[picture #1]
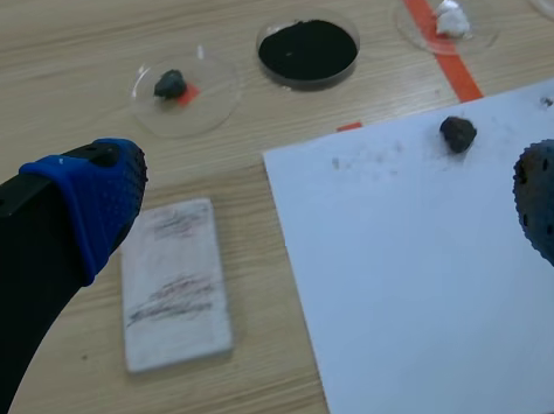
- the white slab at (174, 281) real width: 6.2 centimeters
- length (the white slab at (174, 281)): 9.9 centimeters
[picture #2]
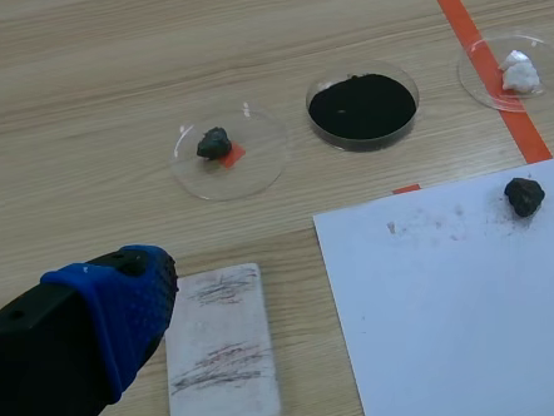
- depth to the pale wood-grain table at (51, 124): 40.6 centimeters
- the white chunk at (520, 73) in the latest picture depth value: 38.3 centimeters
